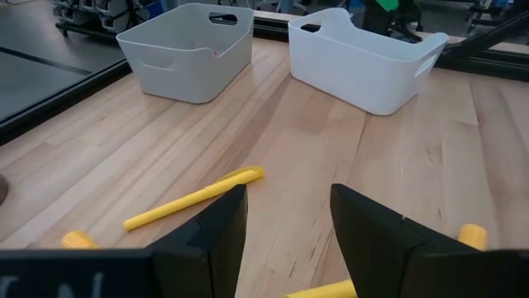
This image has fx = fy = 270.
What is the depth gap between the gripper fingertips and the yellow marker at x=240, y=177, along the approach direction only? 0.147 m
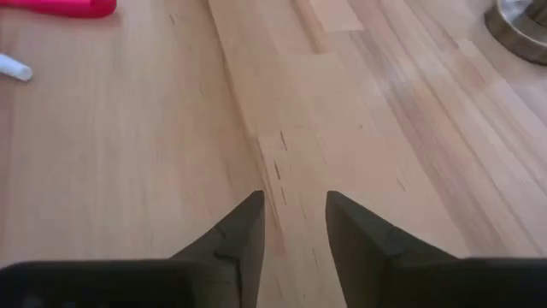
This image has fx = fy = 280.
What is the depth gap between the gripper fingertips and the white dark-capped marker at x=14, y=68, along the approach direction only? 0.066 m
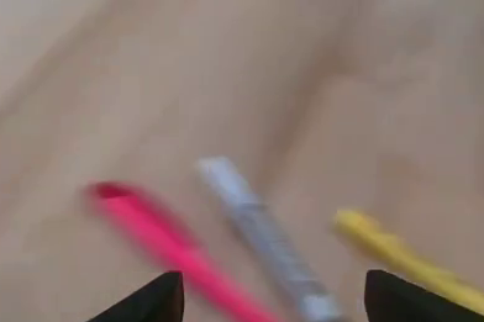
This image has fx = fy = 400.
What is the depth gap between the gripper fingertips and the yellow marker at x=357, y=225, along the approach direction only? 0.078 m
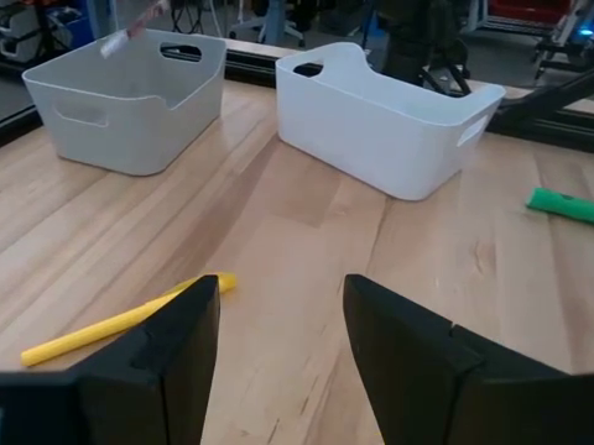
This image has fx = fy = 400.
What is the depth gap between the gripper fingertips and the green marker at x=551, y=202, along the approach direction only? 0.250 m
